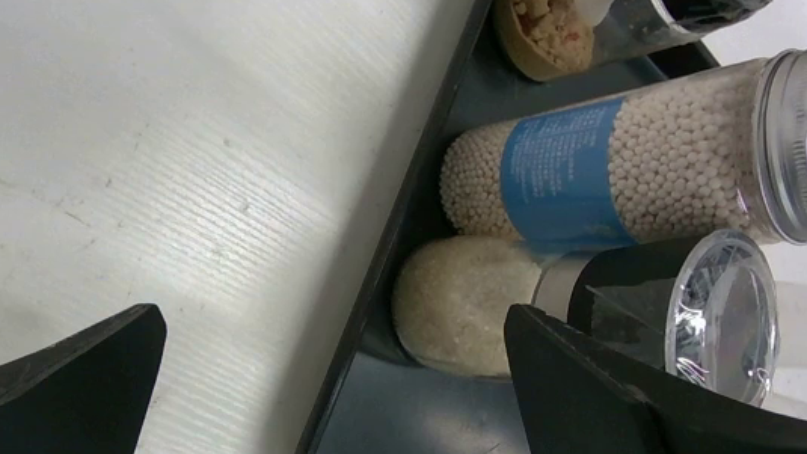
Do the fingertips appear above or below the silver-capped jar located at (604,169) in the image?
Below.

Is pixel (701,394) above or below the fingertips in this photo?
Below.

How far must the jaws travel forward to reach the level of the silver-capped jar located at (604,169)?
7.2 centimeters.

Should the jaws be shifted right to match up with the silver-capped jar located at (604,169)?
Yes.

